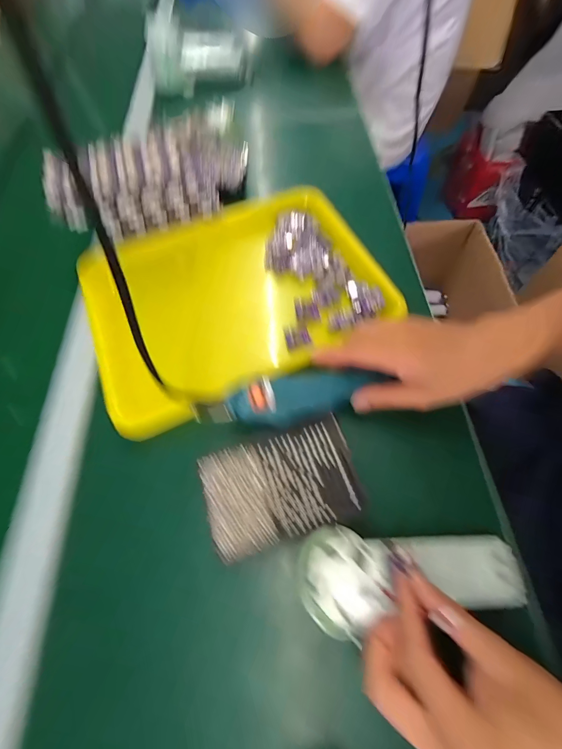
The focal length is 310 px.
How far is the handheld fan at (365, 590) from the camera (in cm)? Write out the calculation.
Edge pixels: (300, 598), (510, 546)
True size: about 16.7 cm
Size in pixels = sqrt((510 - 300)^2 + (598 - 546)^2) = 216 px
Distance = focal length * true size / size in pixels = 310 * 16.7 / 216 = 24.0 cm
